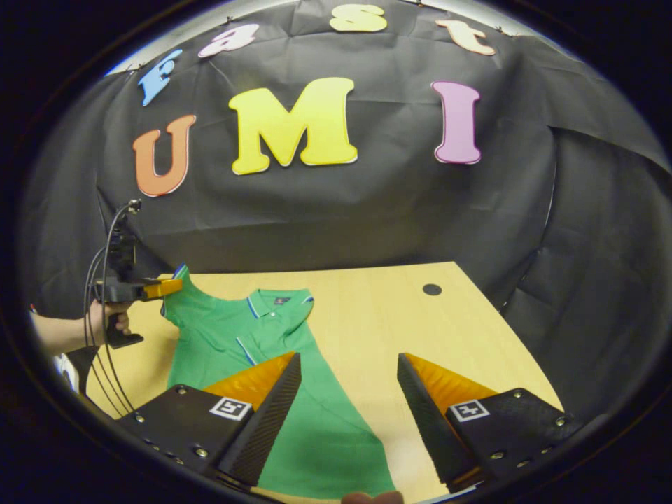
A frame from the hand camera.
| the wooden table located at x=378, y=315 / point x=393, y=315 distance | 35 millimetres |
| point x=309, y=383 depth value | 319 millimetres |
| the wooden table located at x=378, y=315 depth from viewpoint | 489 millimetres |
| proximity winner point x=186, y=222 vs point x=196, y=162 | point x=196, y=162 |
